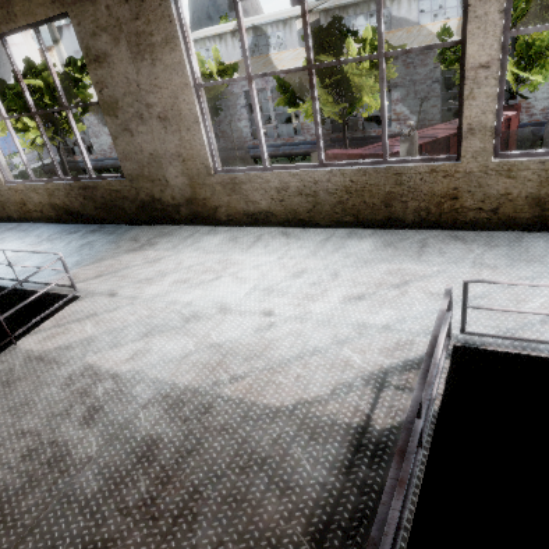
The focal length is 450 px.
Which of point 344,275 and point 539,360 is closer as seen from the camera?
point 539,360

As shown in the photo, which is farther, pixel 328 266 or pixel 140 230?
pixel 140 230

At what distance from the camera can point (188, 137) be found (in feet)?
23.9

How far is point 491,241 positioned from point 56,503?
216 inches

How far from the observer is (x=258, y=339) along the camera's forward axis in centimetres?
471

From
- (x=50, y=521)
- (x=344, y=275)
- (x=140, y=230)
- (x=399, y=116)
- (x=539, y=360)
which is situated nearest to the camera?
(x=50, y=521)

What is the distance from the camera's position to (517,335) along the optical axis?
13.4ft

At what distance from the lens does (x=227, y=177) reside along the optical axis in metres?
7.35

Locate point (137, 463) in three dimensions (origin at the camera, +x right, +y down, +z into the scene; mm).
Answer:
(-1112, 1532, 3467)

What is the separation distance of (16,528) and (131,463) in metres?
0.90

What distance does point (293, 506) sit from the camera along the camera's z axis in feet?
9.58

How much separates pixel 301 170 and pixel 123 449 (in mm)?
4619

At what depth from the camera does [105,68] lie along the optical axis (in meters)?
7.35

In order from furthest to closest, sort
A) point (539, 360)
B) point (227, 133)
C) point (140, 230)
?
point (227, 133) > point (140, 230) > point (539, 360)

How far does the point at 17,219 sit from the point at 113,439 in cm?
863

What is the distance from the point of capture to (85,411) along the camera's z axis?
13.5 feet

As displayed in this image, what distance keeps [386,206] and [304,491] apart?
4420mm

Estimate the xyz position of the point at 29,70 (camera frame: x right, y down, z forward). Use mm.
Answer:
(-15578, -12864, 28881)

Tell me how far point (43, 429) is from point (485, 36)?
603 centimetres

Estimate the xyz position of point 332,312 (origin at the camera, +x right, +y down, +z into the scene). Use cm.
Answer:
(63, 44, 492)

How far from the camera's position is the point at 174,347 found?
4.83m

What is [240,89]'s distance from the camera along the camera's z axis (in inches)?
1173

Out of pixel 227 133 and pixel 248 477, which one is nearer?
pixel 248 477
